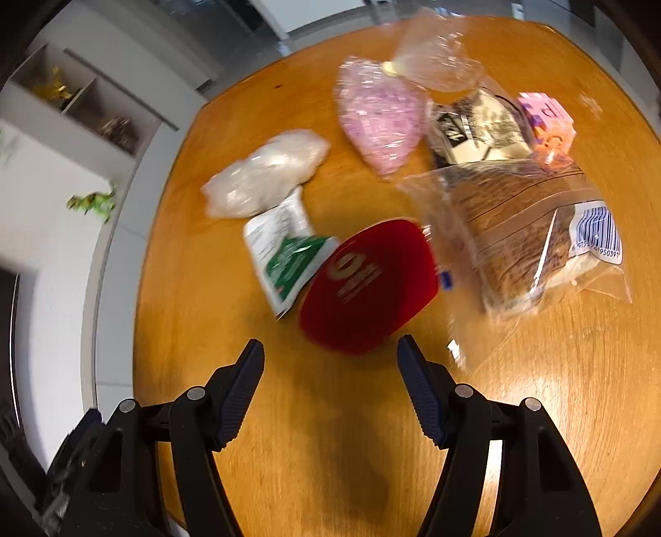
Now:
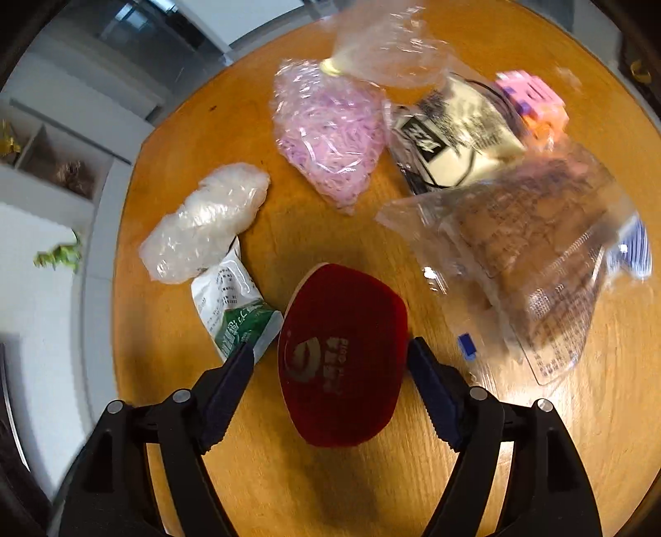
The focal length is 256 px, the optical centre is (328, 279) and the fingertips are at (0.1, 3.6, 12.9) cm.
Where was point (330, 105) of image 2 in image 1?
[385, 97]
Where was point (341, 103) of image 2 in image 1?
[394, 97]
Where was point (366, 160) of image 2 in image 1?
[408, 142]
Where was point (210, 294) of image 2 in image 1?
[267, 229]
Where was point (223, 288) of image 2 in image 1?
[283, 221]
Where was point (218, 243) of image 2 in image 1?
[284, 186]
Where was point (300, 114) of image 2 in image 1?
[360, 100]
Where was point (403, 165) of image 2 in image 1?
[434, 149]
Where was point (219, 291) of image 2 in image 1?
[278, 225]
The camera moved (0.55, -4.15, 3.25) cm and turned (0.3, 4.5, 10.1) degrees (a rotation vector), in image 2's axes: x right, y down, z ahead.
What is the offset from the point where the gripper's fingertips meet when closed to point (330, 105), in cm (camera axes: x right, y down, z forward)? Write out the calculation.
In image 1: (385, 97)
Lens distortion: too large to triangulate
Estimated depth ≈ 15.1 cm
Right of the camera ≈ 0.1 cm
Down from the camera ≈ -12.3 cm
From the fingertips = (right, down, depth) - fingertips = (0.1, -12.3, 15.1) - (0.1, 3.6, 12.9) = (0.0, -15.9, 2.2) cm
Between the fingers? no
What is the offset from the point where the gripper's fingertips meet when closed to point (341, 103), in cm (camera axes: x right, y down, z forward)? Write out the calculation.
In image 1: (394, 97)
Lens distortion: too large to triangulate
Estimated depth ≈ 15.0 cm
Right of the camera ≈ 0.9 cm
Down from the camera ≈ -12.4 cm
From the fingertips = (right, down, depth) - fingertips = (0.9, -12.4, 15.0) - (0.1, 3.6, 12.9) = (0.8, -16.0, 2.1) cm
Between the fingers? no
